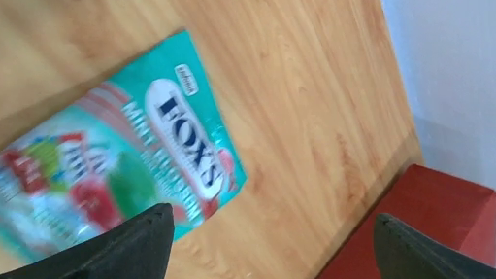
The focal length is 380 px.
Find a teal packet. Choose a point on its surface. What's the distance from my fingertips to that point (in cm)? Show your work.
Where the fingertips would meet: at (270, 217), depth ≈ 14.9 cm
Teal packet: at (145, 141), depth ≈ 24.7 cm
Forward = object depth − fingertip depth = 24.7 − 14.9 = 9.8 cm
Right of the fingertips ≈ -8.3 cm
Down from the fingertips ≈ -3.7 cm
Total distance = √(forward² + right² + down²) = √(9.8² + (-8.3)² + (-3.7)²) = 13.4 cm
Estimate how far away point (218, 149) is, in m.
0.302
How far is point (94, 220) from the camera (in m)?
0.228
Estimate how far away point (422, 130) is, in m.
0.548
